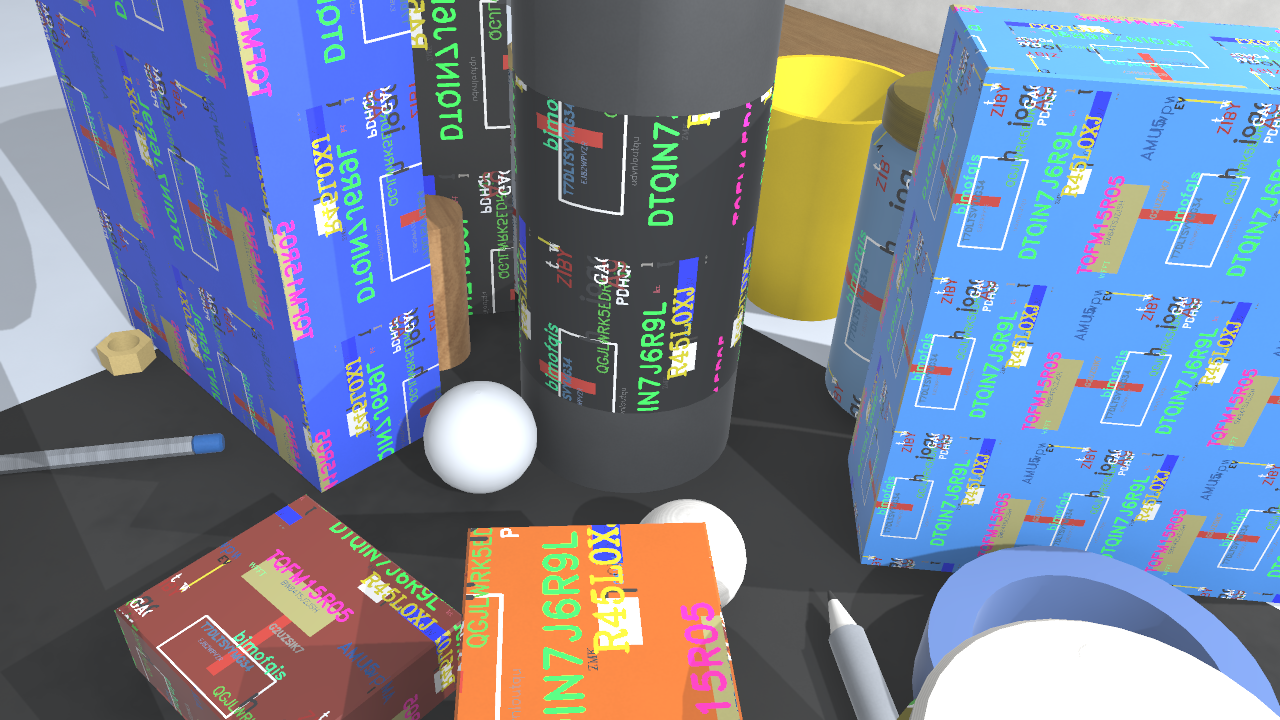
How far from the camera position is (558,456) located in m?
0.40

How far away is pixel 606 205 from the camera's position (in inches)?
12.76

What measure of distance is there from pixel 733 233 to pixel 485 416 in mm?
111

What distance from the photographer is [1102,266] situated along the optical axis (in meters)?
0.29

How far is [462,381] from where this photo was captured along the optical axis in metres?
0.45

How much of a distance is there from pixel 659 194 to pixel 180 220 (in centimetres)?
18.2

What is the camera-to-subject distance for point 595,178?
32.0 cm

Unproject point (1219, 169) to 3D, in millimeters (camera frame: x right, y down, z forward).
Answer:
(156, -51, 273)

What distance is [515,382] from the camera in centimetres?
45.0

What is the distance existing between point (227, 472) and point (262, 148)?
14.7 centimetres

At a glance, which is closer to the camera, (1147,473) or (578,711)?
(578,711)

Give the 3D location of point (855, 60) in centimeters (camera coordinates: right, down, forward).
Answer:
(10.5, -14.6, 49.3)

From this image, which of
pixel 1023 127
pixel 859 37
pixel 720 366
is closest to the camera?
pixel 1023 127

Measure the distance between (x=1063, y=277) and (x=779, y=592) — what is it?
0.14 m

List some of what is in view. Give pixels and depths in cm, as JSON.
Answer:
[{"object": "nut", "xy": [126, 352], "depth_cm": 43.7}, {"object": "cup", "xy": [813, 181], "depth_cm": 44.9}]

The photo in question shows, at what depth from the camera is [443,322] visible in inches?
17.33

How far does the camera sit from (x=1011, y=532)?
356 millimetres

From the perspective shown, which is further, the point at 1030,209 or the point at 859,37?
the point at 859,37
